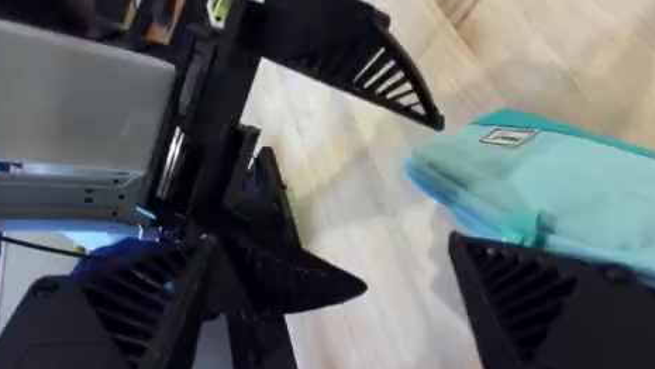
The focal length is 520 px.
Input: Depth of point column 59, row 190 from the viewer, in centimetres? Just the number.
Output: 52.8
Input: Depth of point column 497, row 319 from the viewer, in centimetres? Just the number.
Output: 13.2
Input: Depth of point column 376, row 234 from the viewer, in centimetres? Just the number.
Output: 47.5
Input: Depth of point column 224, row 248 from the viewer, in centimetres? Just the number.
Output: 27.2
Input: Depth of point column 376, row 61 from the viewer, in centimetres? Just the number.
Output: 24.2
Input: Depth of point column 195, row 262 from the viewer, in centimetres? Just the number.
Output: 16.3
